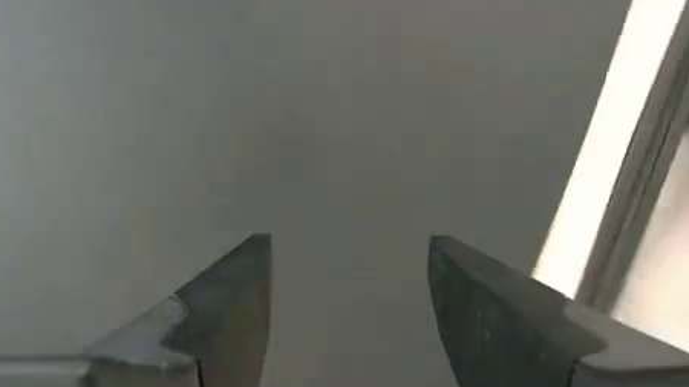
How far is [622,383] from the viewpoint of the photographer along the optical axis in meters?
0.053

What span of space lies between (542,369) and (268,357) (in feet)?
0.491

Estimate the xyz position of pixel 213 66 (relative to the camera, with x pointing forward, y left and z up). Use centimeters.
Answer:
(17.3, 4.7, 4.5)

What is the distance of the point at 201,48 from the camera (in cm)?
17.1

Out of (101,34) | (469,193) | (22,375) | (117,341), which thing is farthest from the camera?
(469,193)

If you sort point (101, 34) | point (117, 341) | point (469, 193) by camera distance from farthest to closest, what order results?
point (469, 193) > point (101, 34) > point (117, 341)

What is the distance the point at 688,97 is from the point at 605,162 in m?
0.044

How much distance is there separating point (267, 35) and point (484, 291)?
12.7cm

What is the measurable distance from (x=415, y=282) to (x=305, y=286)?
0.045m

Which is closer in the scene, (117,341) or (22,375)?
(22,375)

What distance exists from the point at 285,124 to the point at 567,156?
0.373ft

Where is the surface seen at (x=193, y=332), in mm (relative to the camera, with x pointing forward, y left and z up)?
(63, 19, -18)

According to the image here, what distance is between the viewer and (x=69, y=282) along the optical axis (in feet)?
0.587

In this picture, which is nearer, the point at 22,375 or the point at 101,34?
the point at 22,375

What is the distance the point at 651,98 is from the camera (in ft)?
0.677

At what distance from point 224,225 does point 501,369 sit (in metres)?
0.128

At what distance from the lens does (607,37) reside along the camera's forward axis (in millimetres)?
197

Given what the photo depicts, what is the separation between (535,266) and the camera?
0.697 ft

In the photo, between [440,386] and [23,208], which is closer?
[23,208]

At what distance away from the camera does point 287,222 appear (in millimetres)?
189

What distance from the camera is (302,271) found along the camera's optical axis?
19.4 cm

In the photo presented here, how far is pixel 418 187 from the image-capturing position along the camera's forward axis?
0.196m

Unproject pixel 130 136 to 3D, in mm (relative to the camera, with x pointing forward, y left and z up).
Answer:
(172, 77, 20)
